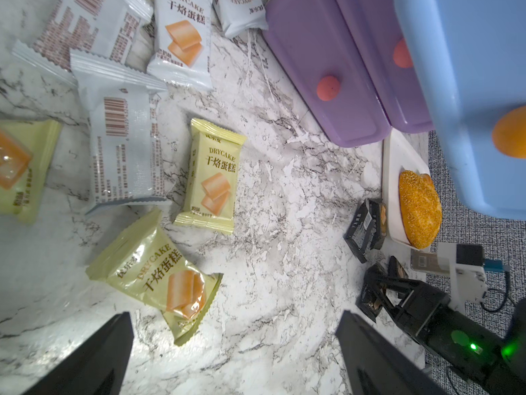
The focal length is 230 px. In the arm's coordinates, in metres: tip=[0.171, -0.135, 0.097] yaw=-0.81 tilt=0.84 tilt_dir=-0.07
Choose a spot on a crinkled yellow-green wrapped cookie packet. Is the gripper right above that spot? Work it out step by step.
Crinkled yellow-green wrapped cookie packet: pixel (156, 280)
Spot straight below the gripper: (167, 284)
Gap right in the image ≈ -0.006 m
Gap up in the image ≈ 0.003 m
Image right, in the arm's axes = (cos(yaw), sin(yaw)) = (cos(-0.81), sin(-0.81)) = (0.689, -0.724)
Image up, in the arm's axes = (-sin(yaw), cos(yaw)) = (0.724, 0.689)
Move = gap right × image right + gap up × image up = -0.006 × (0.689, -0.724) + 0.003 × (0.724, 0.689) = (-0.002, 0.006) m
Target = tip + move = (0.171, -0.135) + (-0.002, 0.006) = (0.169, -0.129) m
Length of the move = √((-0.002)² + 0.006²) = 0.006 m
Lined up (within 0.02 m)? 0.006 < 0.02, so yes
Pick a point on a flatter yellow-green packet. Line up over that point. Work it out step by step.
Flatter yellow-green packet: pixel (212, 176)
Spot straight below the gripper: (167, 284)
Gap right in the image ≈ 0.041 m
Gap up in the image ≈ 0.070 m
Image right, in the arm's axes = (cos(yaw), sin(yaw)) = (cos(-0.81), sin(-0.81)) = (0.689, -0.724)
Image up, in the arm's axes = (-sin(yaw), cos(yaw)) = (0.724, 0.689)
Move = gap right × image right + gap up × image up = 0.041 × (0.689, -0.724) + 0.070 × (0.724, 0.689) = (0.079, 0.019) m
Target = tip + move = (0.171, -0.135) + (0.079, 0.019) = (0.250, -0.116) m
Length of the move = √(0.079² + 0.019²) = 0.081 m
Lined up before the move (within 0.02 m)? 0.081 ≥ 0.02, so no
